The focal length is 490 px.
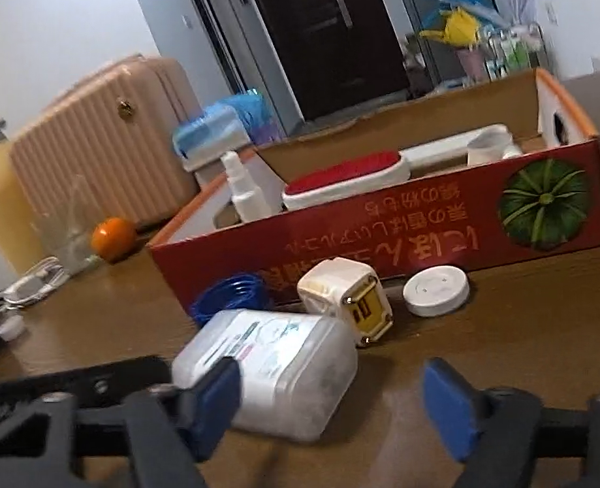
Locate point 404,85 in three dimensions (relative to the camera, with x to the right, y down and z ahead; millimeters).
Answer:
(1039, -1603, 4656)

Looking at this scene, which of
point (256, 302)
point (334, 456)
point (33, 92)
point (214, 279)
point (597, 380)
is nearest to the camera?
point (597, 380)

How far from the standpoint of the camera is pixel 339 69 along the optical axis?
4.71 meters

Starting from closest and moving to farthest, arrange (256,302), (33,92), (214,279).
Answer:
(256,302) → (214,279) → (33,92)

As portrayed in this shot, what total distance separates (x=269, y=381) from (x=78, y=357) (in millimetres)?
294

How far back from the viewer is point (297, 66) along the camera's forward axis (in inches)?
187.92

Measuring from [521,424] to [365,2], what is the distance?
4.93 metres

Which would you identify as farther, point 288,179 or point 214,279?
point 288,179

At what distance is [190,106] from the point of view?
0.71 meters

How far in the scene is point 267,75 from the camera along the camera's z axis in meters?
4.47

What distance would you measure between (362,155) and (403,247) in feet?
0.76

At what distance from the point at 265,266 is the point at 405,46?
4.44 meters

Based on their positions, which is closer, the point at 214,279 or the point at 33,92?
the point at 214,279

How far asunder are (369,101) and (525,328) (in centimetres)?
484.7

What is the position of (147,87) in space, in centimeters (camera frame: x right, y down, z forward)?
(-20.9, -21.3, 61.7)

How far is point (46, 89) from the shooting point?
2.93 m

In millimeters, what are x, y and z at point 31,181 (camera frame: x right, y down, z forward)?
(-436, -101, 698)

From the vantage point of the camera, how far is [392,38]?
4449 mm

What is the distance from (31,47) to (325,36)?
2856mm

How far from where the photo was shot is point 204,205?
17.54 inches

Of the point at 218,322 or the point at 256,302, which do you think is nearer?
the point at 218,322

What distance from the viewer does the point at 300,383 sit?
0.22 metres

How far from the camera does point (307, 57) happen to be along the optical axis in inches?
185.46
